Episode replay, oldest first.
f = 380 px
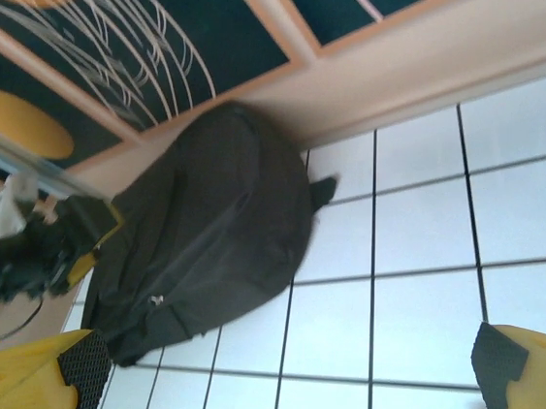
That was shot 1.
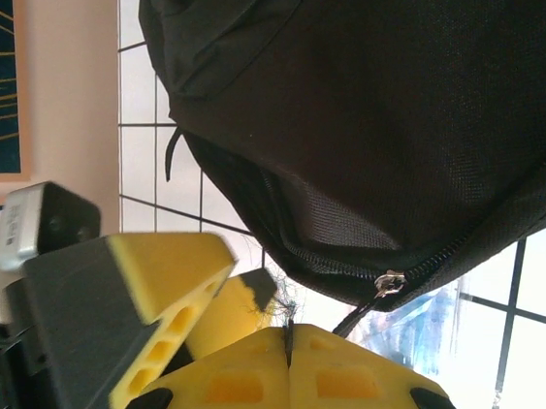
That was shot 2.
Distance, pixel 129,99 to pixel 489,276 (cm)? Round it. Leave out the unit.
47

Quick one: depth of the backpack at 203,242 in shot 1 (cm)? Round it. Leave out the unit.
40

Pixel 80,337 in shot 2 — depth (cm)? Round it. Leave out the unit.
11

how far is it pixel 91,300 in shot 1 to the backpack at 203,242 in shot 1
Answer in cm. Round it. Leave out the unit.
28

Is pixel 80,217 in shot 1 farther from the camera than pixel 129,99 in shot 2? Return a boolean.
false

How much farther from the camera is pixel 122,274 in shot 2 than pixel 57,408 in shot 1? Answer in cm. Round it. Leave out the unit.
4

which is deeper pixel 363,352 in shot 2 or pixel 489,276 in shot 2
pixel 489,276 in shot 2

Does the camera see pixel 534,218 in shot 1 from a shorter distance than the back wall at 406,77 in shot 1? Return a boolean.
true

